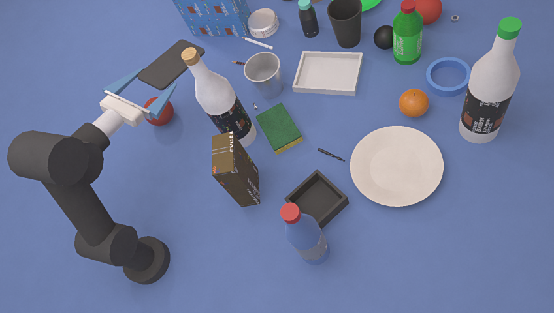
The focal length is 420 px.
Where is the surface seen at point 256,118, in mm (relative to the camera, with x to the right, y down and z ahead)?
(-50, -92, 1006)

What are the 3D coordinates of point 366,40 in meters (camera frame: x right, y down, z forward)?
(0.228, -0.295, 1.062)

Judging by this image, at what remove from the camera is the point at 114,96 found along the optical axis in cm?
81.7

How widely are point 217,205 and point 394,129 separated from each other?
427 millimetres

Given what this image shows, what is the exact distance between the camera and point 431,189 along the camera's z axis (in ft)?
2.70

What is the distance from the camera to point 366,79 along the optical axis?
1008 mm

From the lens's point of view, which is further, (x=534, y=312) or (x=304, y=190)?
(x=304, y=190)

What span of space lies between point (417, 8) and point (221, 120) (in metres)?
0.54

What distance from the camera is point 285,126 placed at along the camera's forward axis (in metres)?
0.97

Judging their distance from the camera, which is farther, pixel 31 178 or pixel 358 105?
pixel 358 105

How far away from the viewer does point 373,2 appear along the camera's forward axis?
1.10 m

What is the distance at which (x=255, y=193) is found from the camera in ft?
2.96

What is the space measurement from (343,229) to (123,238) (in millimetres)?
428

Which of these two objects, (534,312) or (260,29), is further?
(260,29)

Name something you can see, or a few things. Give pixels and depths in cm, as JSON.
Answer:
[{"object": "tray", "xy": [318, 198], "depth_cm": 89.4}, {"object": "bottle", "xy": [219, 100], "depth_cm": 84.5}, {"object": "box", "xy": [234, 169], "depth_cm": 78.5}]

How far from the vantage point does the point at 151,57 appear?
4.060 ft

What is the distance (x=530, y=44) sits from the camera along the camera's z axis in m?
0.94

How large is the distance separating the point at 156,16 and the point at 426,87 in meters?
0.86
